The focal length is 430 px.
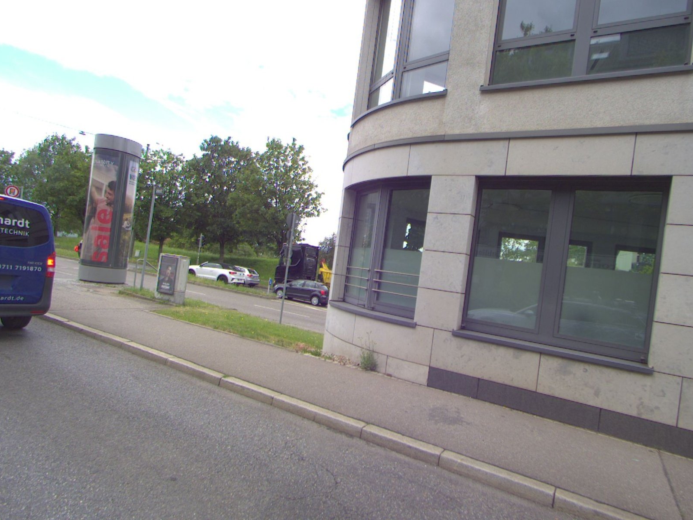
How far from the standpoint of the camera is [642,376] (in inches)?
175

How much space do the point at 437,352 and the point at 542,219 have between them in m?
5.12

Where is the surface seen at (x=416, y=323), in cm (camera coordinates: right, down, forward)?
(97, 85, 581)

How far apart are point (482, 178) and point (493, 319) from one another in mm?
1795

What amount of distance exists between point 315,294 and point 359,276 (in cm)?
1894

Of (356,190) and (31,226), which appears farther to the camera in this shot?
(356,190)

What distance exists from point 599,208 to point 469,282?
329 centimetres

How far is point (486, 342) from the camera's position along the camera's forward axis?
528 centimetres

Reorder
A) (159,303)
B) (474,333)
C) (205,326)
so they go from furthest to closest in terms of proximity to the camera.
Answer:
1. (159,303)
2. (205,326)
3. (474,333)

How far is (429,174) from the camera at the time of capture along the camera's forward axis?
5.93 meters

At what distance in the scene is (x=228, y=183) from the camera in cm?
4078

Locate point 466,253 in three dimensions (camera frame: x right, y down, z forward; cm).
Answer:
(158, -8, 556)

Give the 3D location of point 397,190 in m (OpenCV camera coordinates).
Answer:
(0.79, -1.03, 6.55)

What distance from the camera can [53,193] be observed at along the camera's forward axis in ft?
139

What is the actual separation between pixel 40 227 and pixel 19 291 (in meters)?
0.87

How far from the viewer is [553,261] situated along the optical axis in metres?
5.19

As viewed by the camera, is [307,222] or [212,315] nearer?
[212,315]

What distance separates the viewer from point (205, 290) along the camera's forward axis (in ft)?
81.0

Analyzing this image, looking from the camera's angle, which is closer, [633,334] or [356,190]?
[633,334]

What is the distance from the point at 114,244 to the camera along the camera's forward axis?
14.7 meters

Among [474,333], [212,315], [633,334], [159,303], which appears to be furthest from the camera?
[159,303]

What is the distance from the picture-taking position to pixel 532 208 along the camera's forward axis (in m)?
8.04

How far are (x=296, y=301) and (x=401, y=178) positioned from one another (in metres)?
21.7
